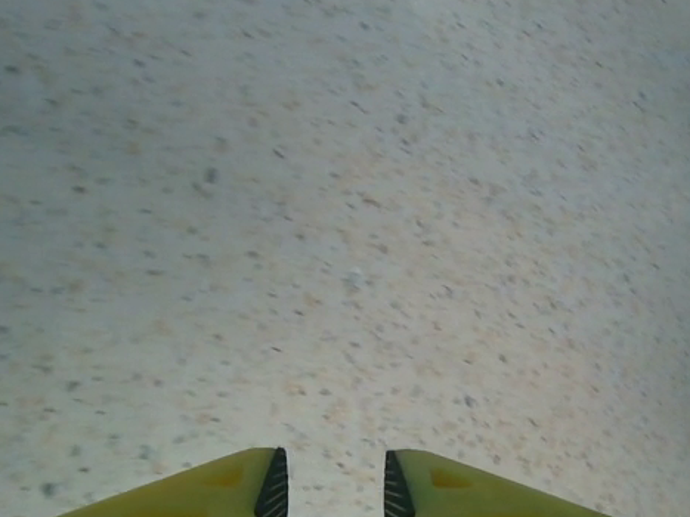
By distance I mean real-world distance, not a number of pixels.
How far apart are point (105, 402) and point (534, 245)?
0.634 feet

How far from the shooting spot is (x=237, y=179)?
0.195 m

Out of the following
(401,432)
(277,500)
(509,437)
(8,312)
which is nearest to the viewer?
(277,500)

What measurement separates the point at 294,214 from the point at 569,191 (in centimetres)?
15.1

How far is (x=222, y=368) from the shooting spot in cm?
18.6

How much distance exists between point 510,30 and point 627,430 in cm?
20.4

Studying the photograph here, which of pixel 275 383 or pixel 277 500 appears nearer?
pixel 277 500

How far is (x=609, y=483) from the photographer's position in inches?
10.93

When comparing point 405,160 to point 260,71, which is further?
point 405,160

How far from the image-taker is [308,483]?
0.197 meters

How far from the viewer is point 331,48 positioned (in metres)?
0.221

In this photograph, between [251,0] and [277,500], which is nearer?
[277,500]

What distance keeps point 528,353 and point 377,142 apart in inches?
4.56

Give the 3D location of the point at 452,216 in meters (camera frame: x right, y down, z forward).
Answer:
(0.045, -0.018, 0.244)

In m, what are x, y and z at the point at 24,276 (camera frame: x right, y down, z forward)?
(-0.091, 0.005, 0.159)

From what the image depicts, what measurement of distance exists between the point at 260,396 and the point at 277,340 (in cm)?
2.0

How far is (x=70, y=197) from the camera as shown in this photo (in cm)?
16.7

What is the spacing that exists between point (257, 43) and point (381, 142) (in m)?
0.060

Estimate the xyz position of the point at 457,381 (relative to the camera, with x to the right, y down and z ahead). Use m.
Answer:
(0.046, 0.050, 0.235)

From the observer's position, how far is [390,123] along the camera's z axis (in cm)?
23.1

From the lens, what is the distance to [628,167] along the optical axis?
31.1 cm

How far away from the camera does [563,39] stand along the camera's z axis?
294mm

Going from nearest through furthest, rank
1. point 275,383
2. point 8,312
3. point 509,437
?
1. point 8,312
2. point 275,383
3. point 509,437
